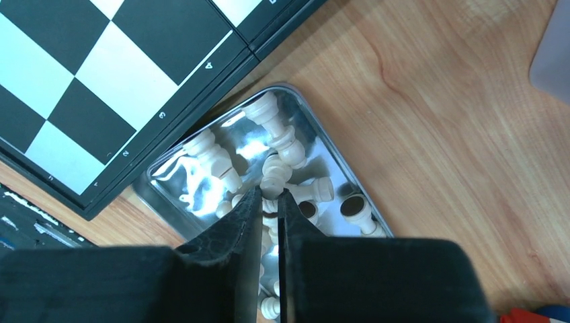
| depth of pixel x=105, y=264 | 33 mm |
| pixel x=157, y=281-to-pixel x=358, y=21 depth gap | 86 mm |
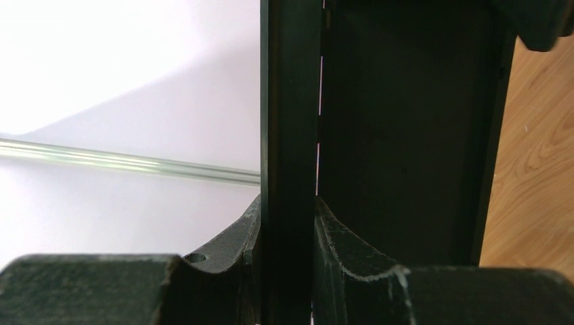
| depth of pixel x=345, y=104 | 164 mm |
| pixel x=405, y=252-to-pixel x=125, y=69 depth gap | 399 mm |
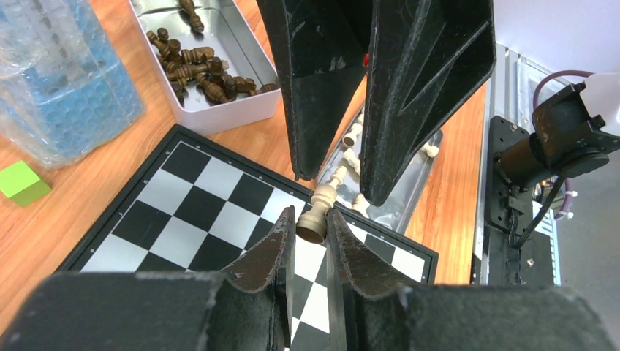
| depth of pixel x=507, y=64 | 604 mm |
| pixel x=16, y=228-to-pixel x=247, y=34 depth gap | 122 mm |
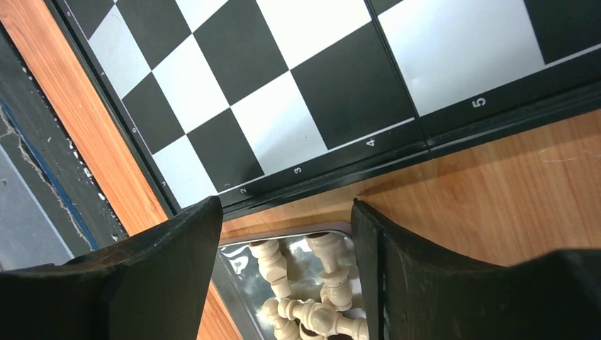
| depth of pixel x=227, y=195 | 190 mm |
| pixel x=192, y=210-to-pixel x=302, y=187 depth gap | 36 mm |
